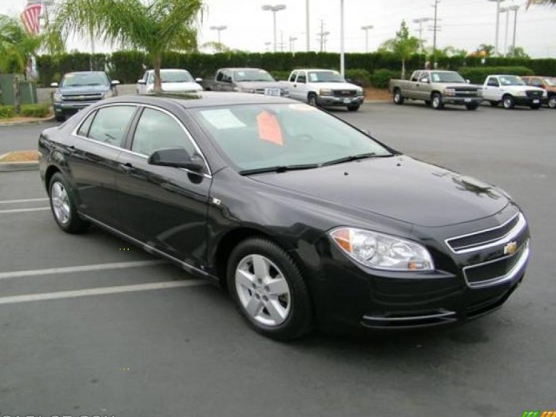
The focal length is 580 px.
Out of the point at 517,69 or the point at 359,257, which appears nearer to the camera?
the point at 359,257

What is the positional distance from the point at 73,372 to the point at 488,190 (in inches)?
120

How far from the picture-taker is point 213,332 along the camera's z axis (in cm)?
398

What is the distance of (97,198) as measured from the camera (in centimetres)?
552

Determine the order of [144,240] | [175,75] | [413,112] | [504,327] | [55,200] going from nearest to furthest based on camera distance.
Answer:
[504,327], [144,240], [55,200], [175,75], [413,112]

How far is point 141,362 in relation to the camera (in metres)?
3.58

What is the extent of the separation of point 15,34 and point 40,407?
22695mm

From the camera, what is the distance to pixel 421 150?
13007 mm

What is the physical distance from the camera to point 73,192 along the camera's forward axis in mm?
5955

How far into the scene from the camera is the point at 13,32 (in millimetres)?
22466

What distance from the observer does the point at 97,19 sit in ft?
38.8

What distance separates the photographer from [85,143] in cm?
575

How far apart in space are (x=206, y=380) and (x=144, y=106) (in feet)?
8.92

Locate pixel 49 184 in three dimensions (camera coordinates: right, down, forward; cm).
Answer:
(-260, -27, 659)

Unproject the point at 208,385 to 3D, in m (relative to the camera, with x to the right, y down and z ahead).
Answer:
(-0.40, 1.01, 3.31)

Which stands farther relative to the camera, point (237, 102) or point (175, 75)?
point (175, 75)

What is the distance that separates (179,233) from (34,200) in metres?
4.54

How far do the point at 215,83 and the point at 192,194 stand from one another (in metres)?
21.6

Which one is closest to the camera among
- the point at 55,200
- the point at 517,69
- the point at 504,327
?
the point at 504,327

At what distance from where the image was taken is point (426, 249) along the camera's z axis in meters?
3.31

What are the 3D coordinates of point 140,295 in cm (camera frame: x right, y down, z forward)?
(-110, 70, 464)

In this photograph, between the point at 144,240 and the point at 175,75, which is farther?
the point at 175,75

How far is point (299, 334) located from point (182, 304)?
119cm
